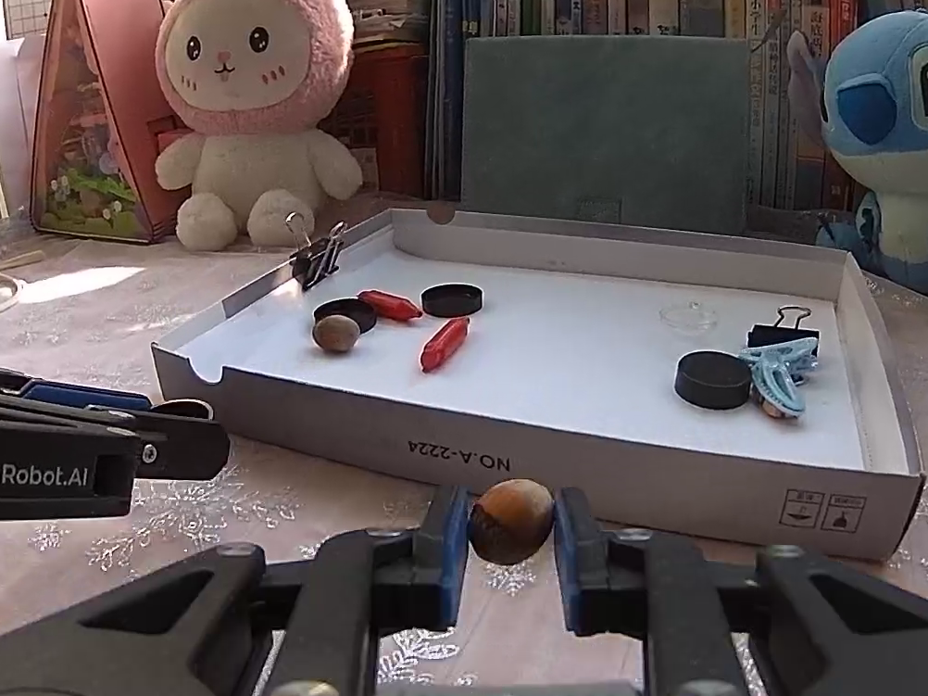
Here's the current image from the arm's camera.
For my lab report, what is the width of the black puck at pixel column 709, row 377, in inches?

Maybe 1.3 inches.

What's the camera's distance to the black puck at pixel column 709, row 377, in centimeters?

Looks like 28.5 centimeters.

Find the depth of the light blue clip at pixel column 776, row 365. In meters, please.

That's 0.288 meters.

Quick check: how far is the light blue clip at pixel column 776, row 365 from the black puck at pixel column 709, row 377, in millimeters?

It's about 33 millimeters.

